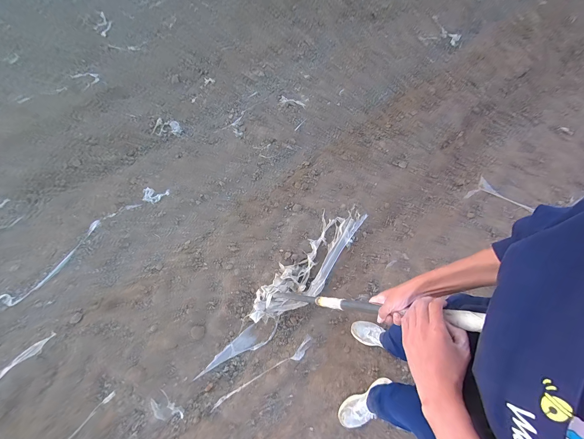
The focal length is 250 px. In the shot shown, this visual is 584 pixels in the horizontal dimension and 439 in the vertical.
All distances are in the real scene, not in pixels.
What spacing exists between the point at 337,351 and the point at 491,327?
101.8 centimetres

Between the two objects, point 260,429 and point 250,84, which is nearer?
point 260,429

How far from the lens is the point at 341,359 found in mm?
1168

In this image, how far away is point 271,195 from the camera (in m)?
1.624

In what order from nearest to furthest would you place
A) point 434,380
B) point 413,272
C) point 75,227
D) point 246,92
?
point 434,380
point 413,272
point 75,227
point 246,92

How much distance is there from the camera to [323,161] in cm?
168.0

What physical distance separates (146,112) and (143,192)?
32.17 inches

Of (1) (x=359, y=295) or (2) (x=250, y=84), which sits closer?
(1) (x=359, y=295)

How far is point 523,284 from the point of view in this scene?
28.3 cm

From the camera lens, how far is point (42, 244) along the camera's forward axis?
1.577 m

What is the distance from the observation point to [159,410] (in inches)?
45.26

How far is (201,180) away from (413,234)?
1.406m

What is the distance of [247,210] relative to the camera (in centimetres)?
160.5

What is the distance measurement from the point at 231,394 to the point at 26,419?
3.053ft

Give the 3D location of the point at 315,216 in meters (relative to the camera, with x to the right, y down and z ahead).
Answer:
(0.142, -0.019, 1.529)

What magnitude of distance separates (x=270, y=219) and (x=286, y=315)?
1.848ft

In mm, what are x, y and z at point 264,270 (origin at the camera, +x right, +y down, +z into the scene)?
(-152, 281, 1378)

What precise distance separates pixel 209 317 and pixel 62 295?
3.001ft

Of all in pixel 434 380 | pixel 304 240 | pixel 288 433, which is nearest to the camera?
pixel 434 380

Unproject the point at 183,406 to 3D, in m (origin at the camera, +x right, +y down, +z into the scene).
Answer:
(-0.502, 0.862, 1.156)

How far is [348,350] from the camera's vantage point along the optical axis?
46.36 inches

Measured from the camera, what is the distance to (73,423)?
1.144 meters

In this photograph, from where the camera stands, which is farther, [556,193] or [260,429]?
[556,193]
